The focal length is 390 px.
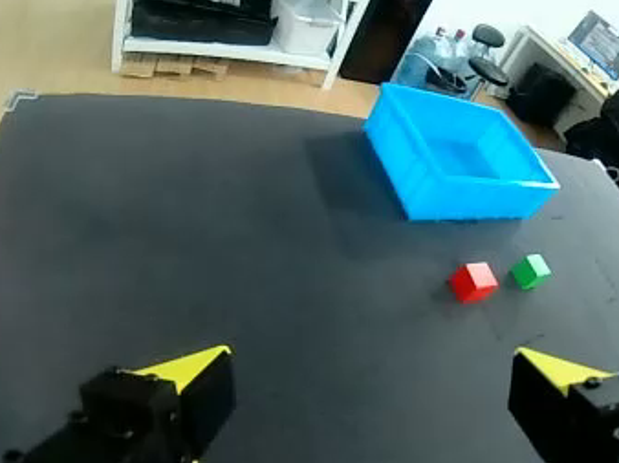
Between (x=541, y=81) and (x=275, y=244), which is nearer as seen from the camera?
(x=275, y=244)

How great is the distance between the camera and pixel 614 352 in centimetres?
36.7

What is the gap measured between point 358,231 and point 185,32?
1.610 meters

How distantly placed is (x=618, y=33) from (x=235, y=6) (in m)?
2.669

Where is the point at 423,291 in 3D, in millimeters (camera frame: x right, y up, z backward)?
(107, -58, -350)

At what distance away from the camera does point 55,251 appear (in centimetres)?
26.0

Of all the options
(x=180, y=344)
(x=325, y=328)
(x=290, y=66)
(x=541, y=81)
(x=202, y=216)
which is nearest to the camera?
(x=180, y=344)

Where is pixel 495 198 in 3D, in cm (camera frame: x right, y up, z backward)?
(21.5, 3.8, -41.1)

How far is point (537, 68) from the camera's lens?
2.347 m

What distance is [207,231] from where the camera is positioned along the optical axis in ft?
1.064

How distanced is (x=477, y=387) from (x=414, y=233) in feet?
0.568

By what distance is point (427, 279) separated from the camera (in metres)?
0.361

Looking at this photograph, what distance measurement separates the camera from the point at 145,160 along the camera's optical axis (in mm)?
349

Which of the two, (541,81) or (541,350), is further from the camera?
(541,81)

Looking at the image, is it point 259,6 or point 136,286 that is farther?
point 259,6

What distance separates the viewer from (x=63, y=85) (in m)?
1.375

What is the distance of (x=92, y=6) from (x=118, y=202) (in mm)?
2421

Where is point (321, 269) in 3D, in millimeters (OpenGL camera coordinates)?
(10, -33, -334)

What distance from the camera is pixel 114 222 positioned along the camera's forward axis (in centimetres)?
29.7

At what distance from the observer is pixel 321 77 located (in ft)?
6.567

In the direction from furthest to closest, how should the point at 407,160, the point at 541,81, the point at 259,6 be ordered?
the point at 541,81
the point at 259,6
the point at 407,160

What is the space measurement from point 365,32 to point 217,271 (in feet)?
6.385

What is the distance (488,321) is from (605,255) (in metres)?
0.353
